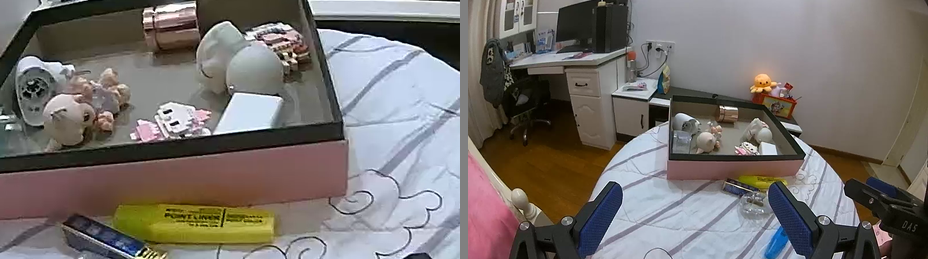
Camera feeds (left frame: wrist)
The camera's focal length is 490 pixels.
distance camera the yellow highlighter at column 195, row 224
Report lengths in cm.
28.7

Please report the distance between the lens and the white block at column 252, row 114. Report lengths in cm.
33.4

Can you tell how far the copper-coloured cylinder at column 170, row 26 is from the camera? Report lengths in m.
0.443

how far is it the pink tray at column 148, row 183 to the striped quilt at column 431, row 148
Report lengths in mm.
193

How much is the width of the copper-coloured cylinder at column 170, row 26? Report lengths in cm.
5.1

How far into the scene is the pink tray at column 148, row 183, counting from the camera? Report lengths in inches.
11.8

